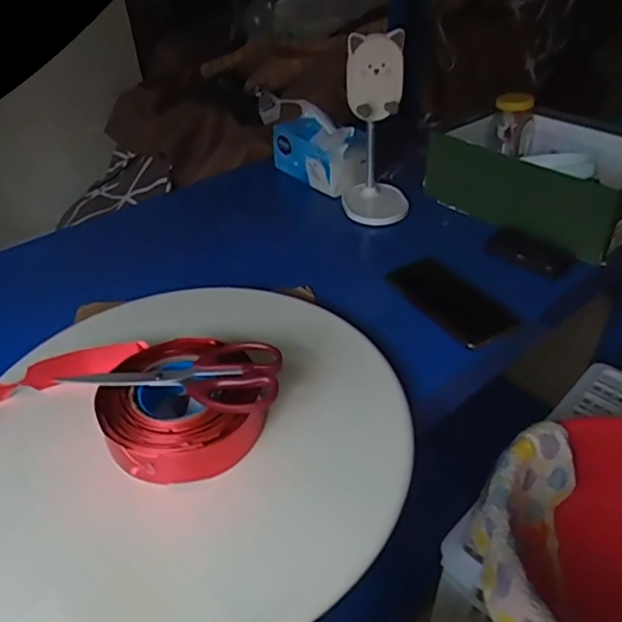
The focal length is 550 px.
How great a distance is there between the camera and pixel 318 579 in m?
0.403

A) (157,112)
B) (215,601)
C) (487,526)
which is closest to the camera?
(215,601)

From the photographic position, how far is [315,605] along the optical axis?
0.391m

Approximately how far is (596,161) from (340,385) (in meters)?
0.582

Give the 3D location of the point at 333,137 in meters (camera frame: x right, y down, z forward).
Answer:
(0.036, -0.278, 0.886)

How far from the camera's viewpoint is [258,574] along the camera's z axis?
0.405m

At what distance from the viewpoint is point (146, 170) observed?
1370mm

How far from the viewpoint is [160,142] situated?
1310 mm

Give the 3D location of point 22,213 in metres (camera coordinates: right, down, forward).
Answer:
(-0.772, -0.261, 1.482)

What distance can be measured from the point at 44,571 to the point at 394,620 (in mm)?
555

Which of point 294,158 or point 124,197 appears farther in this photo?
point 124,197

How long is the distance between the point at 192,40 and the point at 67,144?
44.6cm

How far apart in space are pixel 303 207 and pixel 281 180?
0.081m

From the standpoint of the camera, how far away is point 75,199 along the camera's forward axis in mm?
1528

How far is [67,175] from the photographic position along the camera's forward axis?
149.5 centimetres

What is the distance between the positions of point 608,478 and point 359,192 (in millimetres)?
544

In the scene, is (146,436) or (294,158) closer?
(146,436)

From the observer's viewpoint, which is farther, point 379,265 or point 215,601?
point 379,265

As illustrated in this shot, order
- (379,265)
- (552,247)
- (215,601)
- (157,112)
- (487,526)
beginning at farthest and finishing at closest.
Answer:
(157,112)
(379,265)
(552,247)
(487,526)
(215,601)

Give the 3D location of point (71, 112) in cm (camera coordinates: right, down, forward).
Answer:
(-62.1, -51.4, 143.4)

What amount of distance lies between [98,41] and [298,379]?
1.279 m

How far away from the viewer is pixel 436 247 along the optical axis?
0.823m

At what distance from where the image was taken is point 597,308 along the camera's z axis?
4.236 ft
